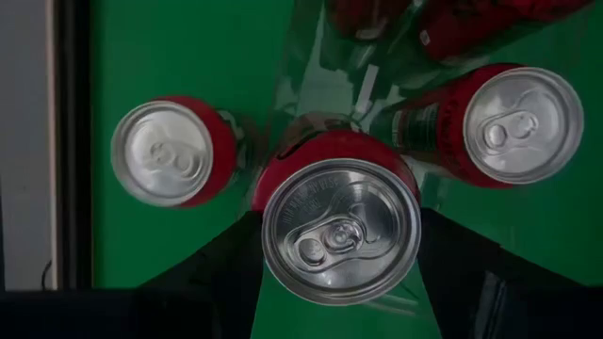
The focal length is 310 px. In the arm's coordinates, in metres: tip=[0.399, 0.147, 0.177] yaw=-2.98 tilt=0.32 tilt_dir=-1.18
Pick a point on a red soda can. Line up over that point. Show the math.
Red soda can: pixel (342, 231)
Going straight down, the gripper lands at: (331, 225)
Gap right in the image ~ 0.003 m
Gap up in the image ~ 0.001 m
Image right, in the arm's axes = (cos(yaw), sin(yaw)) = (cos(-2.98), sin(-2.98)) = (-0.987, -0.161)
Image up, in the arm's axes = (-sin(yaw), cos(yaw)) = (0.161, -0.987)
Move = gap right * image right + gap up * image up = 0.003 * (-0.987, -0.161) + 0.001 * (0.161, -0.987) = (-0.003, -0.001) m
Goal = tip + move = (0.399, 0.147) + (-0.003, -0.001) = (0.396, 0.146) m
Length of the move = sqrt((-0.003)**2 + (-0.001)**2) = 0.003 m
Lined up already (within 0.02 m)? 0.003 < 0.02, so yes
